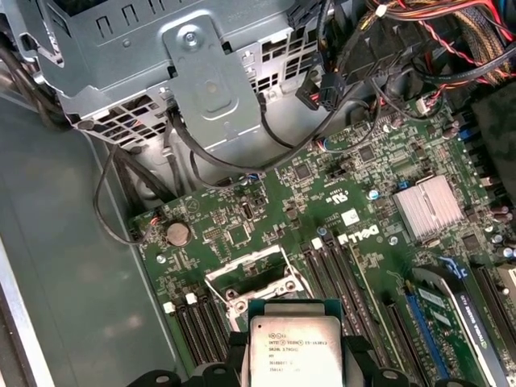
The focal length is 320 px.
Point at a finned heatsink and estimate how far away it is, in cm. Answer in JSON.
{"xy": [430, 208], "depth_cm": 26.8}
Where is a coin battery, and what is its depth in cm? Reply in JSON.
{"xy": [177, 234], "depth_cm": 27.9}
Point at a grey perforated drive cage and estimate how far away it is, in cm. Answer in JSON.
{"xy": [201, 73], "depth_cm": 20.5}
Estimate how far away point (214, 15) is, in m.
0.207
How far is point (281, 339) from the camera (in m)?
0.138
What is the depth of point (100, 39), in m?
0.208
